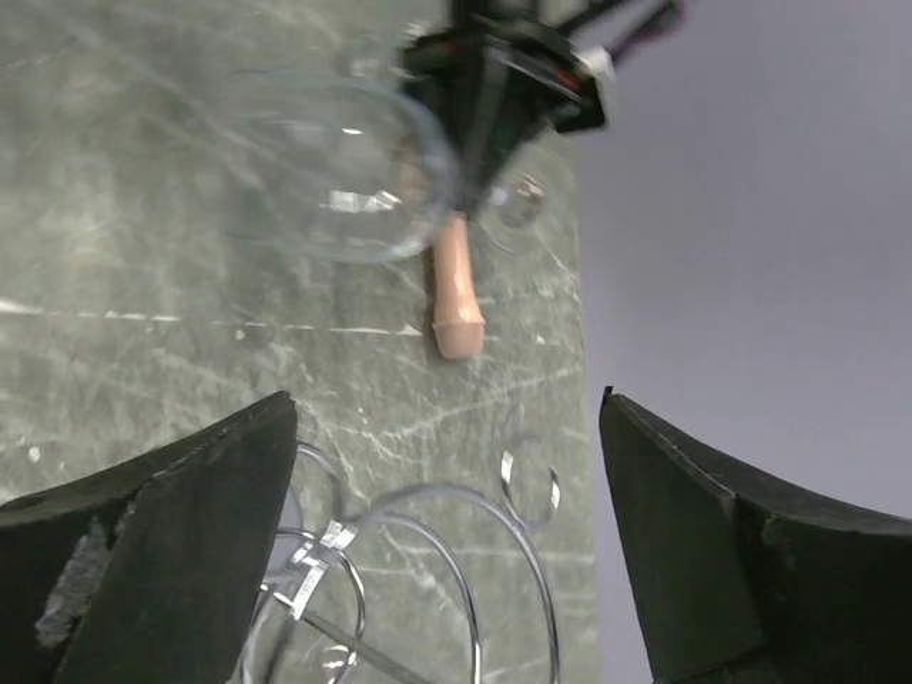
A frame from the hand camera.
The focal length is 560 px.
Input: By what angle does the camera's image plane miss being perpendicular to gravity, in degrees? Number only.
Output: 43
